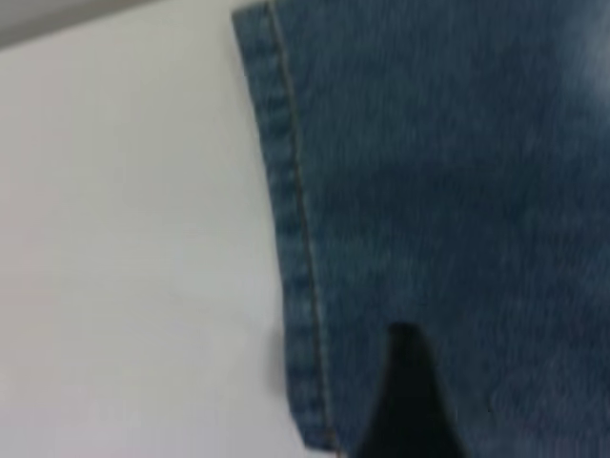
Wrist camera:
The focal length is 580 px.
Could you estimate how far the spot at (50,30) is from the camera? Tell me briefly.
From where the picture was taken, the spot at (50,30) is about 0.273 m away.
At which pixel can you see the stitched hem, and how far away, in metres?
(294,249), 0.233 m
